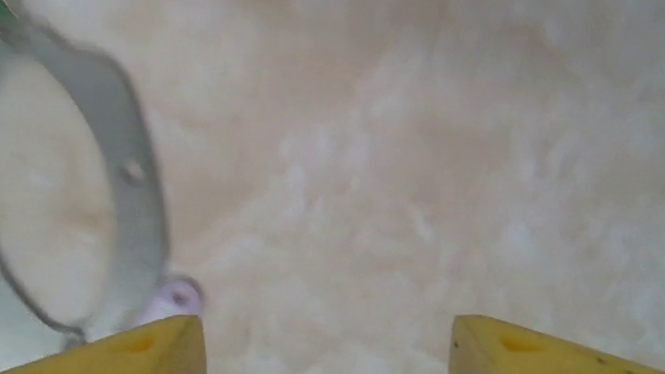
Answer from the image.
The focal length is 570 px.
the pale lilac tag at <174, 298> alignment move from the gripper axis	6.5 centimeters left, 9.8 centimeters down.
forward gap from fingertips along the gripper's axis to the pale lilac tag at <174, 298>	11.9 centimeters.
